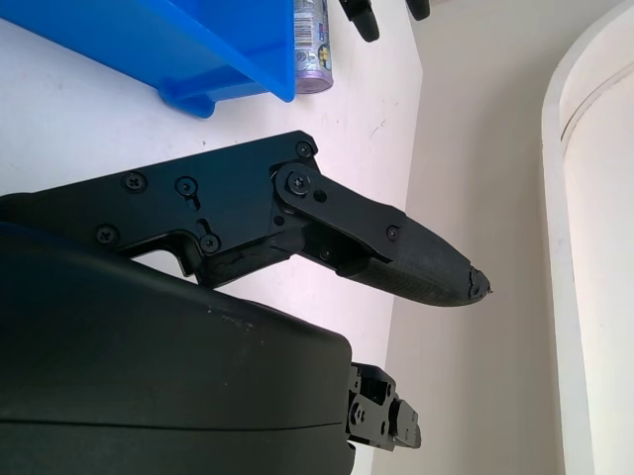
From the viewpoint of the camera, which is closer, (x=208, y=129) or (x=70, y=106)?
(x=70, y=106)

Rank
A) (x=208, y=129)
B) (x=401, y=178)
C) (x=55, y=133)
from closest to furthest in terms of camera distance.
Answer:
(x=55, y=133) → (x=208, y=129) → (x=401, y=178)

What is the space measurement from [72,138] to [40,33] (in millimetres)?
51

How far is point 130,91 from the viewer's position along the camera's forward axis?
9.36 inches

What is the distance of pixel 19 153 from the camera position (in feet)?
0.613

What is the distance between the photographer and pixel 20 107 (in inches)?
7.35

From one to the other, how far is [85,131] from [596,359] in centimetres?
85.9

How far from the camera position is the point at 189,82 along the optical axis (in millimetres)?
241

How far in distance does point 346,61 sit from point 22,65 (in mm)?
397

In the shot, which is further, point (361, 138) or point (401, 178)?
point (401, 178)

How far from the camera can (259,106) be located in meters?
0.347

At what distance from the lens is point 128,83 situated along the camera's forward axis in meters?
0.237

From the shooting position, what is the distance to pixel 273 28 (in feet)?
0.834

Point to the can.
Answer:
(312, 39)

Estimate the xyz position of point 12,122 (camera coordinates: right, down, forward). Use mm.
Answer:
(-149, -56, 184)

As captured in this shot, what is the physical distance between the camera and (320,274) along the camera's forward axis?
0.455m

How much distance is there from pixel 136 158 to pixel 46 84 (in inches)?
2.29

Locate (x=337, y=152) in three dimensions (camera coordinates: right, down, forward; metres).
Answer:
(0.015, -0.109, 0.495)
